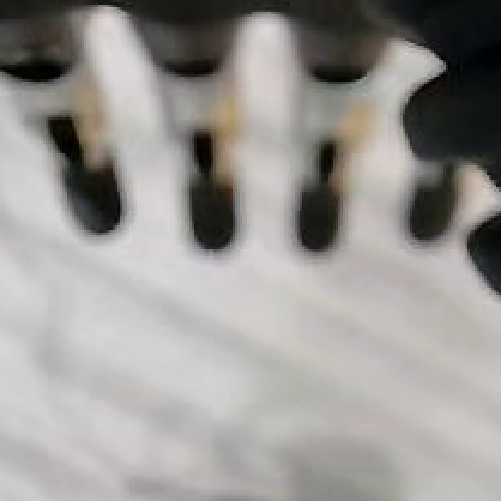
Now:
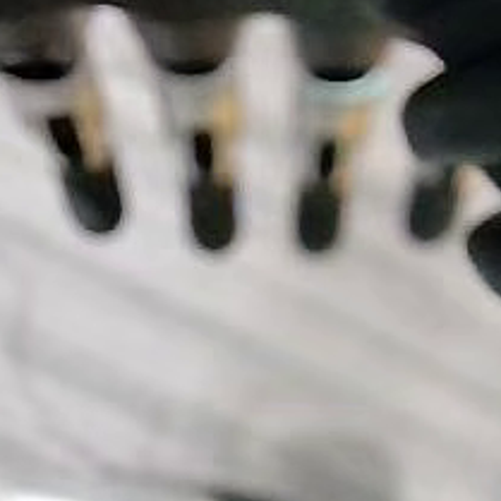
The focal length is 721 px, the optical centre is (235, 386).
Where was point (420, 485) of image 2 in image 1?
out of view
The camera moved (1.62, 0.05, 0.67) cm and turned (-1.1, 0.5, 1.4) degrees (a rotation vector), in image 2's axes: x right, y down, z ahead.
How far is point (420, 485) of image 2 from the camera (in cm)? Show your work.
Match in image 1: out of view, so can't triangulate
Estimated depth ≈ 61.4 cm
